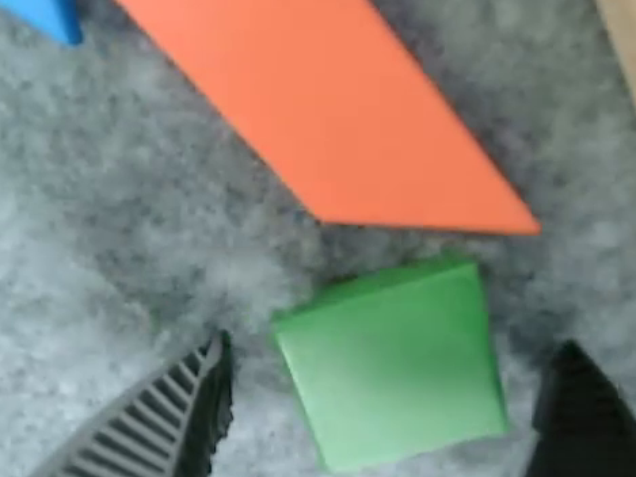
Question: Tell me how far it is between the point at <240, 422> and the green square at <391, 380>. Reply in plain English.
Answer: Going straight from the point at <240, 422> to the green square at <391, 380> covers 0.035 m.

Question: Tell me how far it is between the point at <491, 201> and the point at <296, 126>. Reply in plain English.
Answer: Going straight from the point at <491, 201> to the point at <296, 126> covers 0.032 m.

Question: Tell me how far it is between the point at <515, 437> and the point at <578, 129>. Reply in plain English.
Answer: Going straight from the point at <515, 437> to the point at <578, 129> covers 0.062 m.

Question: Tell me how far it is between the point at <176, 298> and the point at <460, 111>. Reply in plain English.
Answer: Going straight from the point at <176, 298> to the point at <460, 111> covers 0.058 m.

